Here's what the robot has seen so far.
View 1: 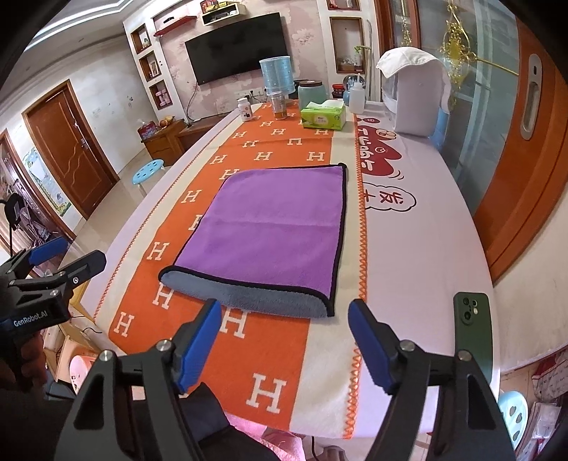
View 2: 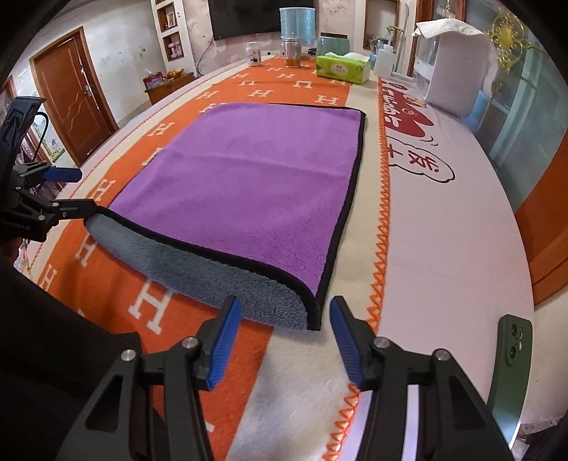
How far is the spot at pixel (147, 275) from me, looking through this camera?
Around 16.9 centimetres.
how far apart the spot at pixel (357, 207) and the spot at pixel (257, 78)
My estimate is 52.1 centimetres.
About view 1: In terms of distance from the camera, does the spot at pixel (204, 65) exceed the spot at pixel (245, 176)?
Yes.
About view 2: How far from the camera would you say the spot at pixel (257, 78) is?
47.1 centimetres.
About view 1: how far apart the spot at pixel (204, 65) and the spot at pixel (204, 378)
Somewhere around 273.8 centimetres.
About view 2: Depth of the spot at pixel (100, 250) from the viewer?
Somewhere near 19.1 centimetres.
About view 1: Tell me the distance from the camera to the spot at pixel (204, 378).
About 24.5 centimetres.
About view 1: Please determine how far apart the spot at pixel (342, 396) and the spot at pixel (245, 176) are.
Best guess: 48.9 centimetres.
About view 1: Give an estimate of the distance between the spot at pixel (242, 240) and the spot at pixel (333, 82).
Close to 208.5 centimetres.
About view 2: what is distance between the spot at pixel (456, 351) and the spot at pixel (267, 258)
Close to 18.6 centimetres.
